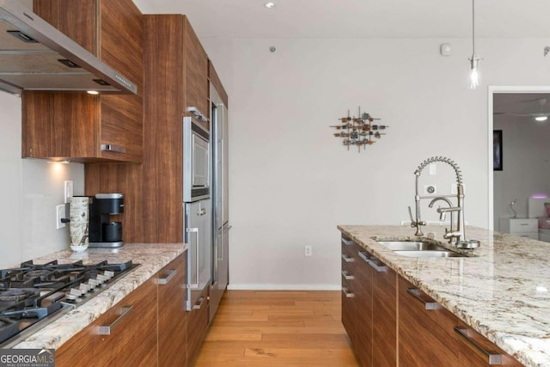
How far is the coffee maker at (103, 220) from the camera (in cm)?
209.2
